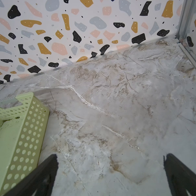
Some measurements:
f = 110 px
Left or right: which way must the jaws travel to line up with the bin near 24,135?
left
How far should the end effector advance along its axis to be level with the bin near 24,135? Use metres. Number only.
0.135
